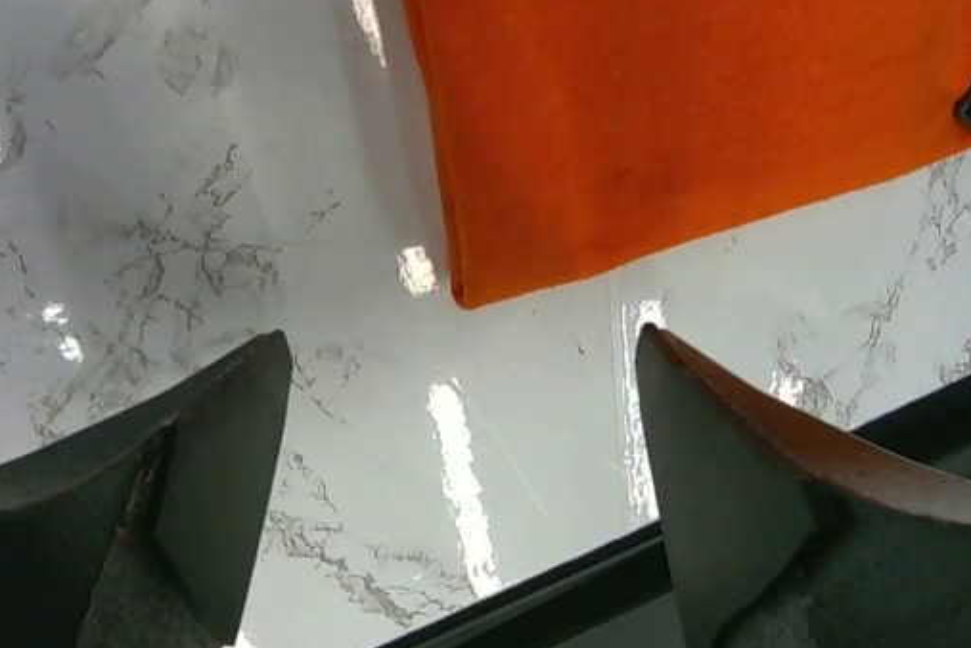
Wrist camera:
> Operator check: the orange t-shirt at pixel (700,16) left or right of TCP?
Right
> Still short of the orange t-shirt at pixel (700,16) after the jaws advance 4.3 centimetres straight ahead? Write 1 for yes and 0 for no.
1
